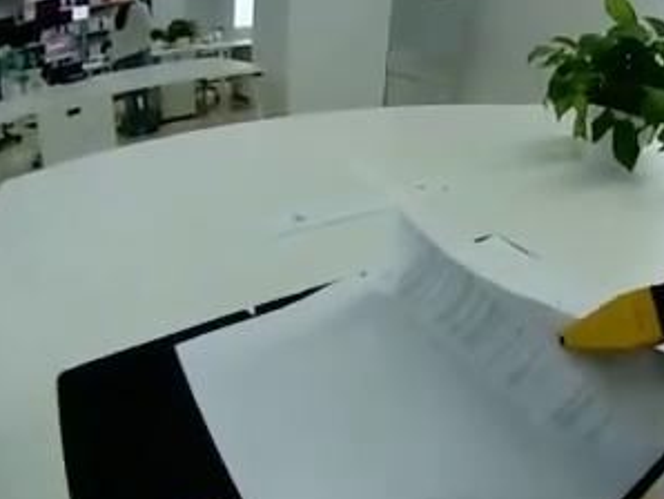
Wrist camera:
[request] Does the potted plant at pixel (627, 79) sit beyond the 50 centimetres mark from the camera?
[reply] Yes.
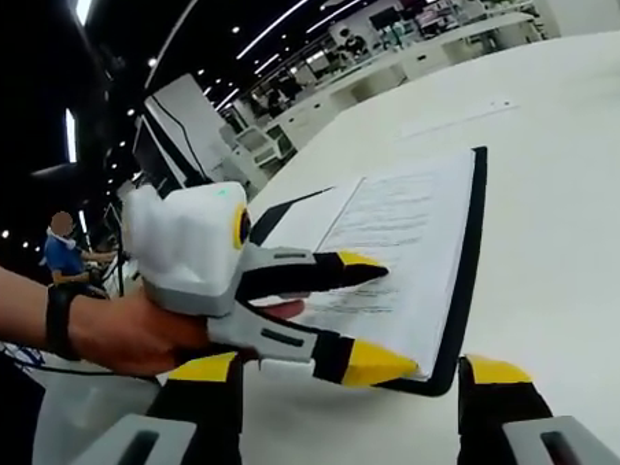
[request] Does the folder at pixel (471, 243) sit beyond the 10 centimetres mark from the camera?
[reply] Yes.
